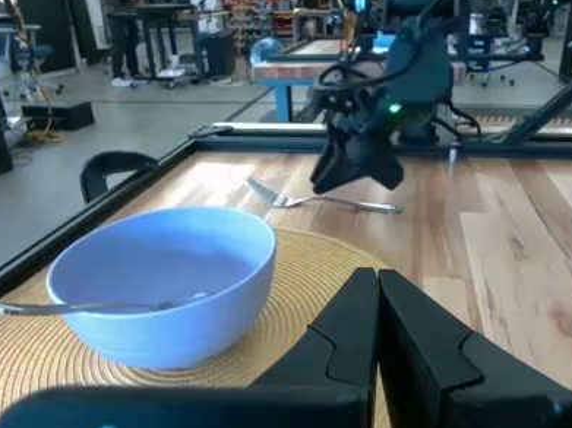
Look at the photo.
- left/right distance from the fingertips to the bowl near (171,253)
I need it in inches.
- 6.2 inches left
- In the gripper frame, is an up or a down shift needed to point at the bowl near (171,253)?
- down
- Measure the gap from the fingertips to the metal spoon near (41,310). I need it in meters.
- 0.238 meters
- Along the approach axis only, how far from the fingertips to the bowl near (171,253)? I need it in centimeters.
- 27.9 centimeters
